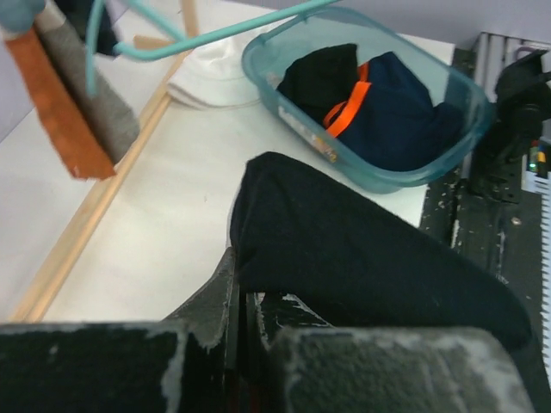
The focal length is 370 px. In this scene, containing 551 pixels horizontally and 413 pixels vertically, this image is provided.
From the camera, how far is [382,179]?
1.609 ft

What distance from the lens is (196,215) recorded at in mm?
547

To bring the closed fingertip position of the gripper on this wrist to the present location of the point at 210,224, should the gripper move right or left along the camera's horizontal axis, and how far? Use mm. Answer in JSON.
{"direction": "left", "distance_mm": 83}

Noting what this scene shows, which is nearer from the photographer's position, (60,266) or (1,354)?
(1,354)

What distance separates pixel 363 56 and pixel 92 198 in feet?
1.678

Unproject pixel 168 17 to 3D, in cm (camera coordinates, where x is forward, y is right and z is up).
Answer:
(80.4, -23.8, 41.8)

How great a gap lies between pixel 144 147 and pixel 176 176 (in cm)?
8.7

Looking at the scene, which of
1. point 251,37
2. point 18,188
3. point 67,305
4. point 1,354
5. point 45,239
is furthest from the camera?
point 251,37

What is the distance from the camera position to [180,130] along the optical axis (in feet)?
2.082

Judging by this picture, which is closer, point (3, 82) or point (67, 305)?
point (67, 305)

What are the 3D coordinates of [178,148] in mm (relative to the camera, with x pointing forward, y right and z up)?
(613, -163, 97)

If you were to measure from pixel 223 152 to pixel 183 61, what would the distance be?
195mm

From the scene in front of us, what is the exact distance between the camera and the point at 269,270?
11.2 centimetres

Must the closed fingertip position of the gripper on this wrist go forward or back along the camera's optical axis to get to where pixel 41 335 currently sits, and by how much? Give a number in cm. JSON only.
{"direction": "back", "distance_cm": 11.7}

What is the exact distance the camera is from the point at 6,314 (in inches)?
18.24

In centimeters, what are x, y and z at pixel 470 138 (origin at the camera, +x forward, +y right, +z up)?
(52.3, 26.4, 9.2)

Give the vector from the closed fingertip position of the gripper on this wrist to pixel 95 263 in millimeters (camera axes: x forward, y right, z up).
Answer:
(355, -240, -61)

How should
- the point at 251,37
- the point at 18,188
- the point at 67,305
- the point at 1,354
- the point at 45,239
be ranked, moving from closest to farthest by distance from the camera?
the point at 1,354, the point at 67,305, the point at 45,239, the point at 18,188, the point at 251,37

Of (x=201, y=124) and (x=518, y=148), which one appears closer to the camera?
(x=518, y=148)

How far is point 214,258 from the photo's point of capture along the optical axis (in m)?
0.512

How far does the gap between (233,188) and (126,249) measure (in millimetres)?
180

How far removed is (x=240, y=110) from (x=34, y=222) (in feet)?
1.245

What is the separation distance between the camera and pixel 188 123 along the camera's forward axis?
0.643 m

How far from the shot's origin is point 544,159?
0.607 metres

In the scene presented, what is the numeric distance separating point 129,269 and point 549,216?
596 mm

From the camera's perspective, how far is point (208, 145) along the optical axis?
617mm

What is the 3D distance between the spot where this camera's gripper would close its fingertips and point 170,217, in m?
0.421
